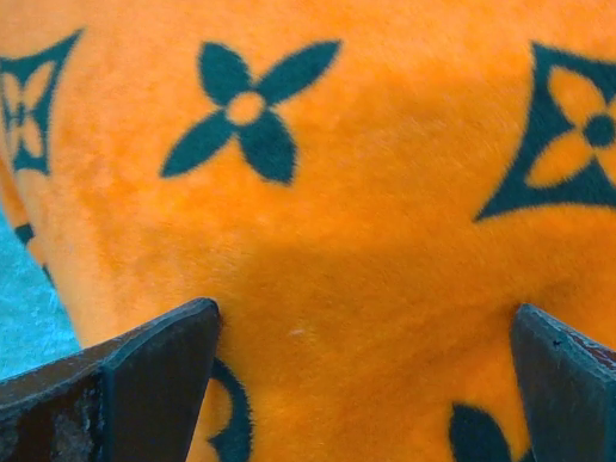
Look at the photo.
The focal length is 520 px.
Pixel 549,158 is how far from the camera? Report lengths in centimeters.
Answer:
Looks like 14.7 cm.
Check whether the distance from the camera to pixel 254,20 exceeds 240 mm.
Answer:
Nope.
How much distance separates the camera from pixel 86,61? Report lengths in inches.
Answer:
Around 7.5 in.
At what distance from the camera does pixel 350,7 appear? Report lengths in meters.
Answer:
Somewhere near 0.167 m.
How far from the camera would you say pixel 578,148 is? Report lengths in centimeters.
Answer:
I'd estimate 14.7 cm.
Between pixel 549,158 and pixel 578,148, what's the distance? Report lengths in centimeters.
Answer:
The distance is about 1.0 cm.
